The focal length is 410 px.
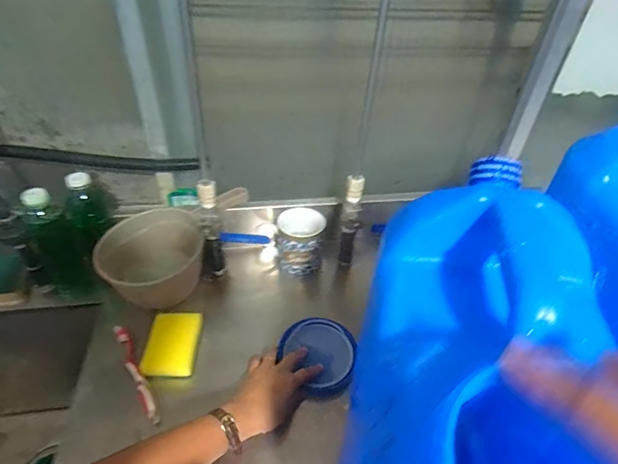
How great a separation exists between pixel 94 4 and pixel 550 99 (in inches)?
32.83

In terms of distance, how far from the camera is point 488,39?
0.882 meters

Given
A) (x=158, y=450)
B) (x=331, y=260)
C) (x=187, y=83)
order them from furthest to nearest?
(x=331, y=260), (x=187, y=83), (x=158, y=450)

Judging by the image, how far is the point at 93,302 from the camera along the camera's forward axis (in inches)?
28.88

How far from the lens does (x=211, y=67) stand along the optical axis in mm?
834

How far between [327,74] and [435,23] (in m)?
0.246

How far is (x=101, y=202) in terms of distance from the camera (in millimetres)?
697

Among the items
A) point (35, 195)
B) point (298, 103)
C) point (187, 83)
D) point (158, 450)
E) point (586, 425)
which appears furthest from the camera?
point (298, 103)

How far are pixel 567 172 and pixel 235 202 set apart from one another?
53.4cm

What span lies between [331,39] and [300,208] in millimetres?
394

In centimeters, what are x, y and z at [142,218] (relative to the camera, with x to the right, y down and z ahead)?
(-30.0, -2.5, 73.4)

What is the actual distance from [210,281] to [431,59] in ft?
2.195

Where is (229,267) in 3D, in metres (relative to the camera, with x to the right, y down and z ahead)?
(-0.153, 0.068, 0.785)

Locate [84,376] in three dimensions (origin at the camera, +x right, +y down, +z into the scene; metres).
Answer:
(-0.420, 0.271, 0.763)

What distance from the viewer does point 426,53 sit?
2.912 feet

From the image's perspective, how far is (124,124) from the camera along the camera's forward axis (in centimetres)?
79.7

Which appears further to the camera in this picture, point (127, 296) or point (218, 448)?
point (127, 296)

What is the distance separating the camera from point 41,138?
0.752 m

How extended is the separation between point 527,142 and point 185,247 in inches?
27.96

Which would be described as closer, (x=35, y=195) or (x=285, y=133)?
(x=35, y=195)

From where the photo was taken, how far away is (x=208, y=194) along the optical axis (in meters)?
0.653

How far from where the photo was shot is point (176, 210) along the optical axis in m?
0.756
